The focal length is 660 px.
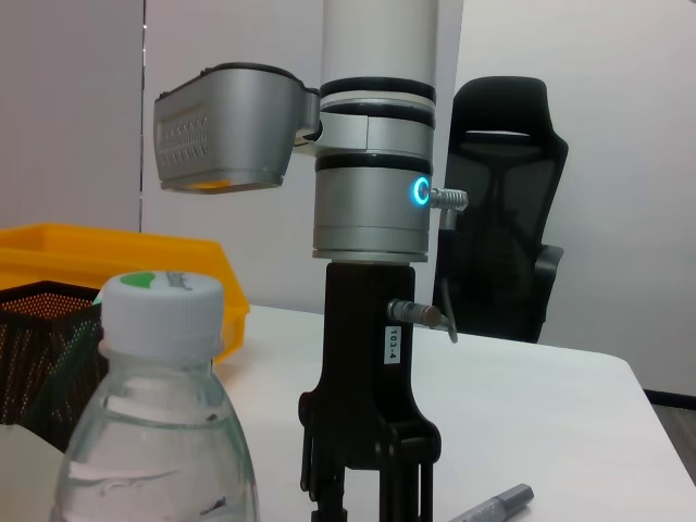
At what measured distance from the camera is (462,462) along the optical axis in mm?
476

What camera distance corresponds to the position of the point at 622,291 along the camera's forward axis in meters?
2.427

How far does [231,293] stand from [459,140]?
1.811 m

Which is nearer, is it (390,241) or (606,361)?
(390,241)

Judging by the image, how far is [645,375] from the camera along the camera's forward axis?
2.491 meters

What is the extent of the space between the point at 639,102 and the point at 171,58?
1.931 metres

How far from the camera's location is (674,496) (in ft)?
1.479

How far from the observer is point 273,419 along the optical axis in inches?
20.72

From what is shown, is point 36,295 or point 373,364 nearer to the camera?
point 373,364

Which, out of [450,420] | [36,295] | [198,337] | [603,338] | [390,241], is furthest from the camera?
[603,338]

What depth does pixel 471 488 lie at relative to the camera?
1.448 ft

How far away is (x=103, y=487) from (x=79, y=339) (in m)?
0.252

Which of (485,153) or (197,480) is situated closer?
(197,480)

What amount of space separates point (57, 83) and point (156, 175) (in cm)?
18.5

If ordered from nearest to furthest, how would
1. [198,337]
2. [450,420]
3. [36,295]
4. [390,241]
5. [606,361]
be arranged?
[198,337] → [390,241] → [36,295] → [450,420] → [606,361]

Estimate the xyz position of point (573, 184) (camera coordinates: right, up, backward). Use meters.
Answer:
(0.827, 0.281, -2.364)

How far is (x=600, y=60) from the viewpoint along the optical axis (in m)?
2.280

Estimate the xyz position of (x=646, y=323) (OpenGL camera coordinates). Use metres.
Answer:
(1.120, -0.220, -2.448)

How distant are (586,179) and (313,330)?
1853 millimetres

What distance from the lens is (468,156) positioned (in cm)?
226.6

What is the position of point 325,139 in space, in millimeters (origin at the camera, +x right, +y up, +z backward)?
(-6, 50, -269)

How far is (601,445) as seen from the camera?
0.522 metres

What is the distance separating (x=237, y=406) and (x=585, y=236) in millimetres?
2094
